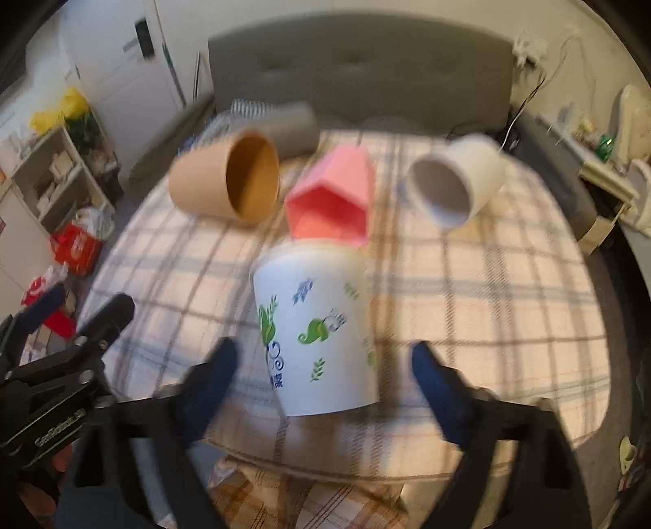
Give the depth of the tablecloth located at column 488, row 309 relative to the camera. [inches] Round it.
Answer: 6 in.
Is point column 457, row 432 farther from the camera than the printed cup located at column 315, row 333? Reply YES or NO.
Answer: NO.
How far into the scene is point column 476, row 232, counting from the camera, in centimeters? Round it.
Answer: 21 cm.
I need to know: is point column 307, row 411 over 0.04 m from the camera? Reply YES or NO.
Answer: YES.
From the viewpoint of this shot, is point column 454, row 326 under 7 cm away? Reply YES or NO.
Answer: NO.
